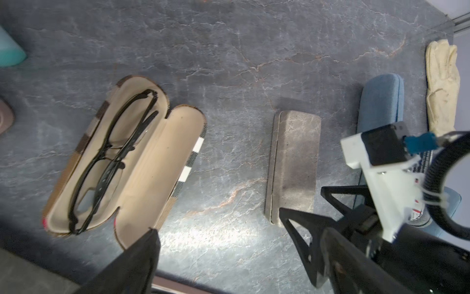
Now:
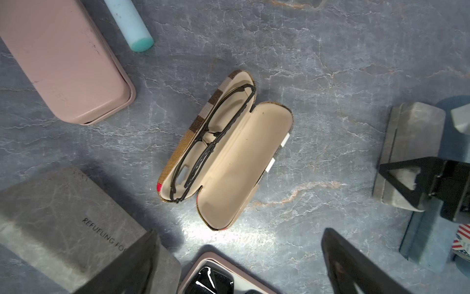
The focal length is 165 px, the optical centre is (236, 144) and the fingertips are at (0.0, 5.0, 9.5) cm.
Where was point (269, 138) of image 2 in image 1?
[184, 144]
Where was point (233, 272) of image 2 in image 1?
[172, 290]
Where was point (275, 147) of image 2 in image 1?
[188, 154]
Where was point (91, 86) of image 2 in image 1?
out of view
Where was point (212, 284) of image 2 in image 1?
out of view
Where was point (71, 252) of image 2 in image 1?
out of view
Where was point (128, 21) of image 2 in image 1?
out of view
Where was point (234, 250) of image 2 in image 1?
[173, 266]
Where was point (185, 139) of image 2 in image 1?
[71, 162]
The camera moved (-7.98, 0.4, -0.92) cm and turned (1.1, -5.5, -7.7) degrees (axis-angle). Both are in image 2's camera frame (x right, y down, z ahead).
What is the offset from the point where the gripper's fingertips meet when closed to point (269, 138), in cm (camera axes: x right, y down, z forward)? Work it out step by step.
Match in image 1: (184, 144)
Lens distortion: small
Without the rotation = (184, 144) rotated by (-1.1, 5.5, 7.7) degrees = (201, 141)
Shift in x = 201 - 269 = -68 px
Pixels from centre = 201 - 236 = -35 px
Depth = (focal length × move right - pixels from centre × move ahead) / shift = (165 × (-7.98) - (-35) × (-0.92)) / (-68) = (-1316.7 - 32.2) / (-68) = -1348.9 / (-68) = 19.8 cm
Right of the camera = (x - centre x) × depth / focal length = (269 - 236) × 19.8 / 165 = 4.0 cm
Down from the camera = (y - centre y) × depth / focal length = (138 - 144) × 19.8 / 165 = -0.7 cm
Offset = (right, down, depth) - fingertips = (4.0, -0.7, 19.8) - (0.0, 5.0, 9.5) = (4.0, -5.7, 10.3) cm
If I closed now, would that point be between the fingertips? no
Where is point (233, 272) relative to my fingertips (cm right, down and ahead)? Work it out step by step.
Match in image 1: (172, 290)
Lens distortion: small
Without the rotation = (172, 290) rotated by (-1.1, 5.5, 7.7) degrees = (170, 281)
Shift in x = 170 - 233 = -63 px
Pixels from centre = 170 - 236 = -66 px
Depth = (focal length × move right - pixels from centre × move ahead) / shift = (165 × (-7.98) - (-66) × (-0.92)) / (-63) = (-1316.7 - 60.72) / (-63) = -1377.42 / (-63) = 21.9 cm
Right of the camera ≈ -0.4 cm
Down from the camera ≈ 15.8 cm
Offset = (right, down, depth) - fingertips = (-0.4, 15.8, 21.9) - (0.0, 5.0, 9.5) = (-0.4, 10.8, 12.4) cm
If I closed now, would that point be between the fingertips? no
